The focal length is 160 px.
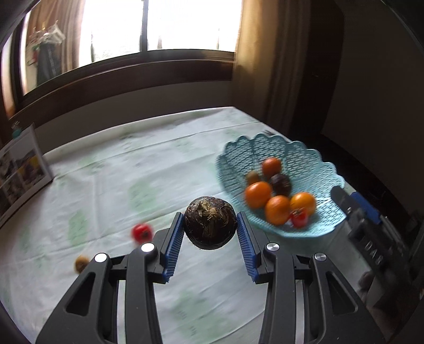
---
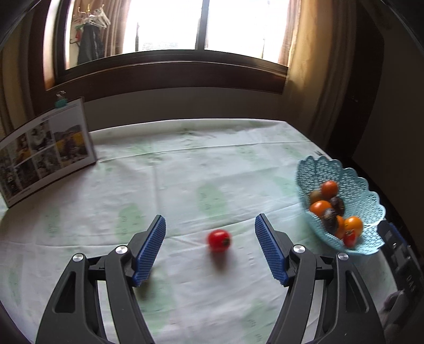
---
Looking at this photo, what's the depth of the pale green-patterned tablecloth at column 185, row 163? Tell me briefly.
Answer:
The depth is 301 millimeters.
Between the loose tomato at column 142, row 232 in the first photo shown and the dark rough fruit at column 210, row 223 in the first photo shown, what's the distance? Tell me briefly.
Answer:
Best guess: 110 millimeters.
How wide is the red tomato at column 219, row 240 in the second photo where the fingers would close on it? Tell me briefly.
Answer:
Probably around 26 millimeters.
